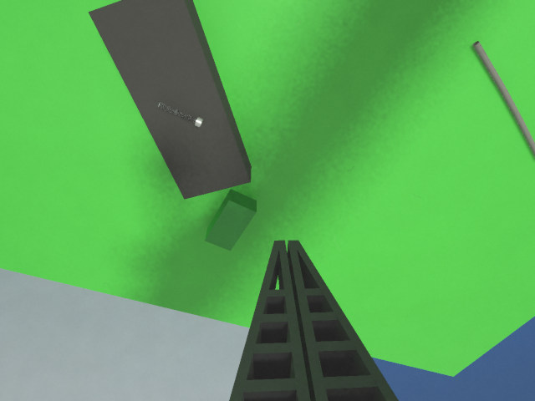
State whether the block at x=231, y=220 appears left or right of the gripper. Left.
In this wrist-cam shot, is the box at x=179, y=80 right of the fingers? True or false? False.
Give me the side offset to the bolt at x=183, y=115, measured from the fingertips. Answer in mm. Left: 55 mm.
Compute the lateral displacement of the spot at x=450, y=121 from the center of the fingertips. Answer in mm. Right: 143 mm.
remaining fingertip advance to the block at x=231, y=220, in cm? Roughly 14.6 cm.
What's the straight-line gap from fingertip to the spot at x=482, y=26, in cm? Roughly 22.1 cm.
